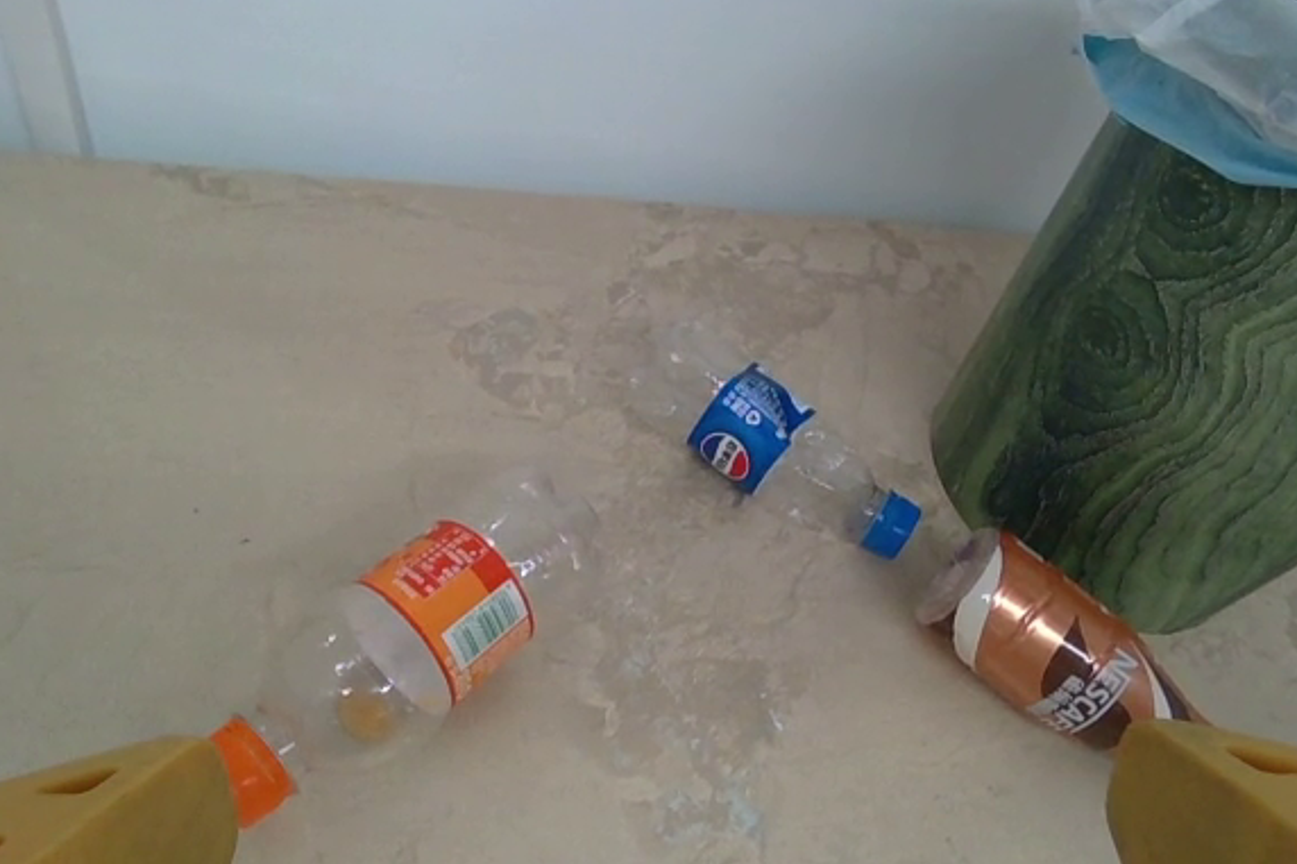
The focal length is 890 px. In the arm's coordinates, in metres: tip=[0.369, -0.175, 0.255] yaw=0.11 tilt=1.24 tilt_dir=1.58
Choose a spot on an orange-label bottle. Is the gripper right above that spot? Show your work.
Orange-label bottle: at (427, 624)
Where the gripper would land: below the picture
Error right in the picture ~ -0.032 m
Error up in the picture ~ 0.119 m
Picture right, in the arm's axes = (cos(yaw), sin(yaw)) = (cos(0.11), sin(0.11)) = (0.994, 0.110)
Picture up, in the arm's axes = (-sin(yaw), cos(yaw)) = (-0.110, 0.994)
Move = error right * picture right + error up * picture up = -0.032 * (0.994, 0.110) + 0.119 * (-0.110, 0.994) = (-0.045, 0.115) m
Target = tip + move = (0.369, -0.175) + (-0.045, 0.115) = (0.324, -0.060) m
Distance to move = sqrt((-0.045)**2 + 0.115**2) = 0.123 m
Lined up (within 0.02 m)? 0.123 >= 0.02, so no
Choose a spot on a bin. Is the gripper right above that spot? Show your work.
Bin: at (1164, 407)
Where the gripper would land: below the picture
Error right in the picture ~ 0.242 m
Error up in the picture ~ 0.223 m
Picture right, in the arm's axes = (cos(yaw), sin(yaw)) = (cos(0.11), sin(0.11)) = (0.994, 0.110)
Picture up, in the arm's axes = (-sin(yaw), cos(yaw)) = (-0.110, 0.994)
Move = error right * picture right + error up * picture up = 0.242 * (0.994, 0.110) + 0.223 * (-0.110, 0.994) = (0.216, 0.248) m
Target = tip + move = (0.369, -0.175) + (0.216, 0.248) = (0.585, 0.073) m
Distance to move = sqrt(0.216**2 + 0.248**2) = 0.329 m
Lined up (within 0.02 m)? 0.329 >= 0.02, so no
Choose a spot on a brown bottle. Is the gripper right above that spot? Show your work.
Brown bottle: at (1050, 645)
Where the gripper would land: below the picture
Error right in the picture ~ 0.215 m
Error up in the picture ~ 0.153 m
Picture right, in the arm's axes = (cos(yaw), sin(yaw)) = (cos(0.11), sin(0.11)) = (0.994, 0.110)
Picture up, in the arm's axes = (-sin(yaw), cos(yaw)) = (-0.110, 0.994)
Move = error right * picture right + error up * picture up = 0.215 * (0.994, 0.110) + 0.153 * (-0.110, 0.994) = (0.197, 0.176) m
Target = tip + move = (0.369, -0.175) + (0.197, 0.176) = (0.566, 0.001) m
Distance to move = sqrt(0.197**2 + 0.176**2) = 0.264 m
Lined up (within 0.02 m)? 0.264 >= 0.02, so no
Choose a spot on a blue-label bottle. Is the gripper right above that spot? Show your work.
Blue-label bottle: at (767, 441)
Where the gripper would land: below the picture
Error right in the picture ~ 0.101 m
Error up in the picture ~ 0.246 m
Picture right, in the arm's axes = (cos(yaw), sin(yaw)) = (cos(0.11), sin(0.11)) = (0.994, 0.110)
Picture up, in the arm's axes = (-sin(yaw), cos(yaw)) = (-0.110, 0.994)
Move = error right * picture right + error up * picture up = 0.101 * (0.994, 0.110) + 0.246 * (-0.110, 0.994) = (0.073, 0.256) m
Target = tip + move = (0.369, -0.175) + (0.073, 0.256) = (0.442, 0.081) m
Distance to move = sqrt(0.073**2 + 0.256**2) = 0.266 m
Lined up (within 0.02 m)? 0.266 >= 0.02, so no
